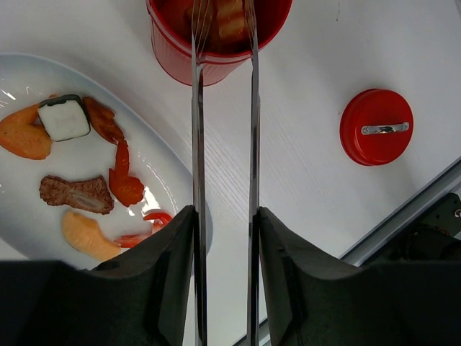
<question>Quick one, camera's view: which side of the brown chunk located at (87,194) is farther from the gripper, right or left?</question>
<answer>left</answer>
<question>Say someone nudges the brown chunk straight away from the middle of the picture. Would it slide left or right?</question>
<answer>left</answer>
